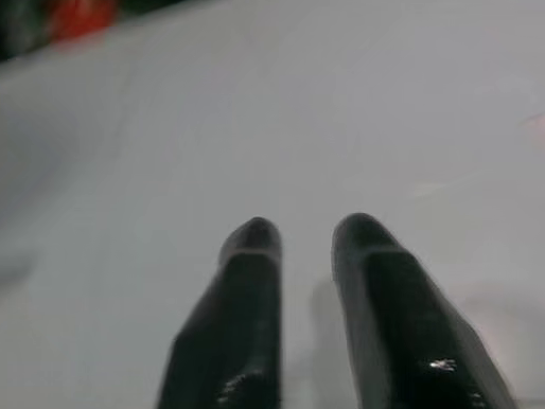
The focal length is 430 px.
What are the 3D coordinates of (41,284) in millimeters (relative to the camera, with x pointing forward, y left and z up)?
(167, 89, -31)

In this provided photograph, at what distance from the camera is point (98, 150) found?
0.772ft

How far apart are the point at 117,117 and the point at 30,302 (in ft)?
0.440

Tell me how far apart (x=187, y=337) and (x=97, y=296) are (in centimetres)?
11.2

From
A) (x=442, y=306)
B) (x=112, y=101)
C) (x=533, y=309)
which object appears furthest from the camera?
(x=112, y=101)

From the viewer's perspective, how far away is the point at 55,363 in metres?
0.142

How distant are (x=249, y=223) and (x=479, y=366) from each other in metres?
0.054

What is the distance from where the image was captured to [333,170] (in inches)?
8.77

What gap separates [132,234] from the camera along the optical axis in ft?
0.614

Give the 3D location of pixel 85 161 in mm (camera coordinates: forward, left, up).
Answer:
(228, 98, 22)

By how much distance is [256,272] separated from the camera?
7.4cm

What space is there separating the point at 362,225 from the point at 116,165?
0.167 metres

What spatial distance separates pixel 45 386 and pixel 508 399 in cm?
13.3

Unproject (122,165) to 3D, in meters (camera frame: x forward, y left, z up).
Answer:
(0.225, 0.078, 0.020)

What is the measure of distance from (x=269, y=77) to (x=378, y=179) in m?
0.126

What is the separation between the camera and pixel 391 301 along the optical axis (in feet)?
0.216

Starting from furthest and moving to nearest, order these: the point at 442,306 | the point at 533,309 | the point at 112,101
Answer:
the point at 112,101
the point at 533,309
the point at 442,306

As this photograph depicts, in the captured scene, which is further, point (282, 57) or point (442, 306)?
point (282, 57)

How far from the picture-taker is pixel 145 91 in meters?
0.284

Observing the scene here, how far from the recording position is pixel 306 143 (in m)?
0.241

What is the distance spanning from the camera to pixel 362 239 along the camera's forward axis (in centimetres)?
8.6

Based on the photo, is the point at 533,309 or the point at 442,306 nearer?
the point at 442,306
